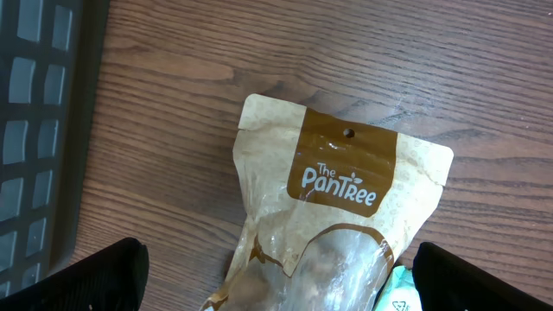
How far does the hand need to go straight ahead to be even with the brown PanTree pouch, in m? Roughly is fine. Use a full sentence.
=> For the fingertips to be even with the brown PanTree pouch, the arm must advance 0.09m.
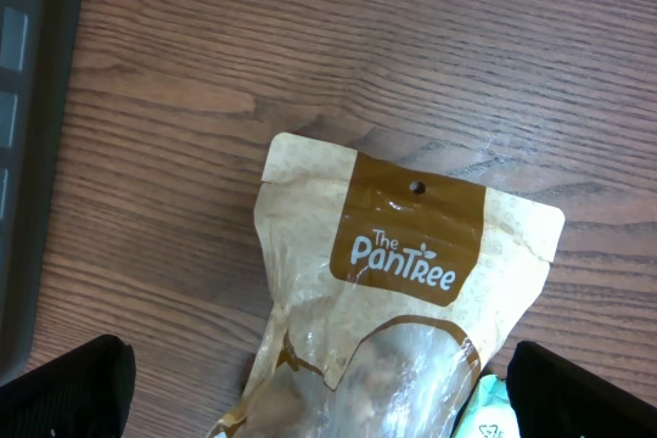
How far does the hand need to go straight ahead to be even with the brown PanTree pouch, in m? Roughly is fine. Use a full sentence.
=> For the fingertips to be even with the brown PanTree pouch, the arm must advance 0.09m.
